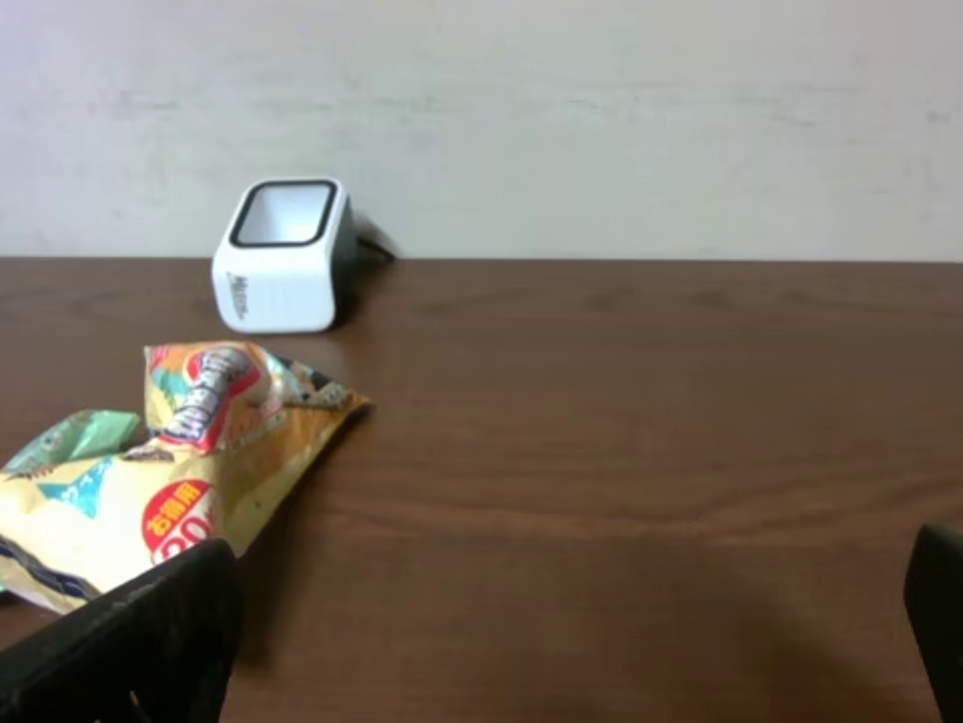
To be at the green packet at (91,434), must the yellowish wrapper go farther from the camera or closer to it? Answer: farther
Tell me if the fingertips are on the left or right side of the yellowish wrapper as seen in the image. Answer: right
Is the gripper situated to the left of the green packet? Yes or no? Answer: no
